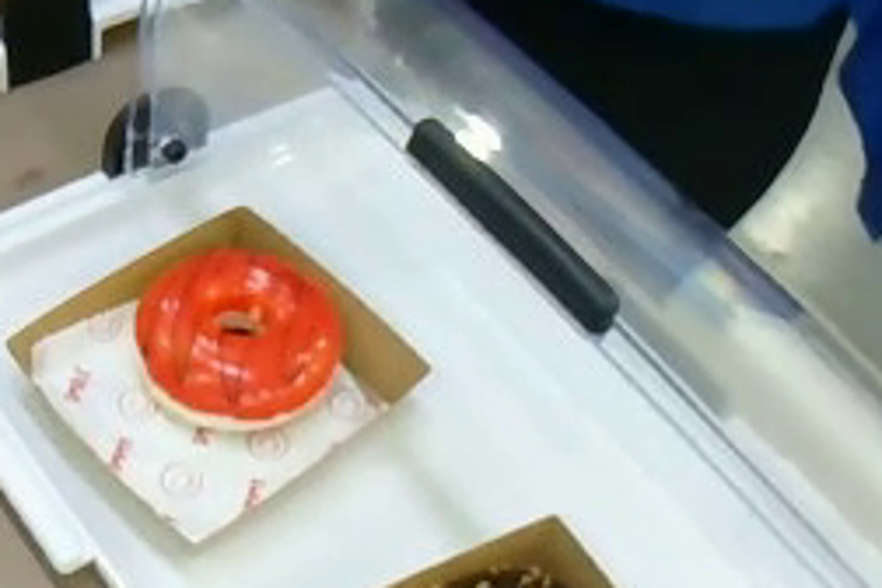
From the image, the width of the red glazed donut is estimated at 89 millimeters.
